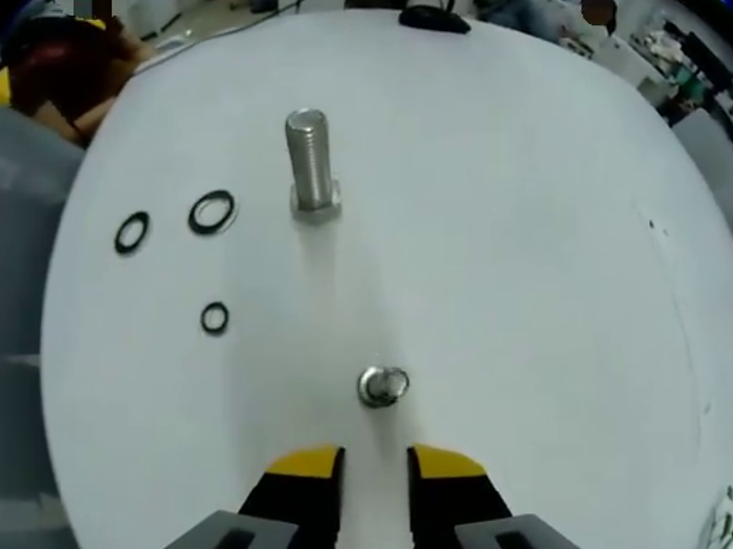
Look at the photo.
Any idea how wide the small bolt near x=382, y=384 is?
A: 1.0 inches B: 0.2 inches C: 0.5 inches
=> A: 1.0 inches
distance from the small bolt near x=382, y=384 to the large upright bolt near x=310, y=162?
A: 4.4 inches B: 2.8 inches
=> A: 4.4 inches
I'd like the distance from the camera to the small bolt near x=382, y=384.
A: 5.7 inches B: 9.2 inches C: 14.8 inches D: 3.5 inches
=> A: 5.7 inches
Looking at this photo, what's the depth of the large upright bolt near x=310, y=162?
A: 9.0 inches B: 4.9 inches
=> B: 4.9 inches
